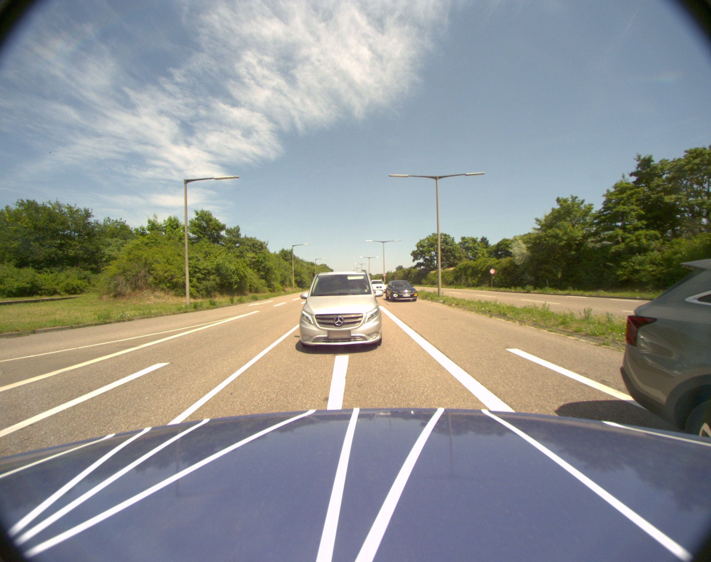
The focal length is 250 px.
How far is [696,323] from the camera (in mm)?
1859

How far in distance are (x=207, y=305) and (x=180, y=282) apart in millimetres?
4293

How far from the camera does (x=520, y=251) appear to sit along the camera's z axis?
92.3ft

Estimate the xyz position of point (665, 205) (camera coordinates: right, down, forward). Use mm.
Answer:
(22401, -5702, 18119)

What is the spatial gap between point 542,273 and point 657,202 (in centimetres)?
920

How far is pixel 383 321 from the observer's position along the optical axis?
33.2 feet

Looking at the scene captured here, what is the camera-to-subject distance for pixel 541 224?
24.3 m

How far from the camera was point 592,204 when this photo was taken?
2218 centimetres

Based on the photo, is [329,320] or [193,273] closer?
[329,320]

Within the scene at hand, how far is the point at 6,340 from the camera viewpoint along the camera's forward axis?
28.9ft

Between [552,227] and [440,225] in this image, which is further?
[552,227]

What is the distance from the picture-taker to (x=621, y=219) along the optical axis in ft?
66.6

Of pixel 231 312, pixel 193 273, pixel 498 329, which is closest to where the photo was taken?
pixel 498 329

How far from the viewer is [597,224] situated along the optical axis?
20.8m

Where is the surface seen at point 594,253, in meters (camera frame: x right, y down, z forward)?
(19.69, -2.55, 20.73)

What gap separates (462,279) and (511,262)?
14.0 m

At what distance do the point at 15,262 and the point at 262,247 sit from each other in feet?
100

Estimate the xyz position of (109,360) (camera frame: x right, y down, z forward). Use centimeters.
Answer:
(-601, 184, 605)

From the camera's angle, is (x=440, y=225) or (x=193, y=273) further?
(x=193, y=273)

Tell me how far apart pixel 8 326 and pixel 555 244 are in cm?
3502

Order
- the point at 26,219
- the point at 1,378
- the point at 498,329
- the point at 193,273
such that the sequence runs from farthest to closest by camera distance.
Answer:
the point at 26,219
the point at 193,273
the point at 498,329
the point at 1,378

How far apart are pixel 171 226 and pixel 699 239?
149 feet

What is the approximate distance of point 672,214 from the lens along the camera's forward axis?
1860cm
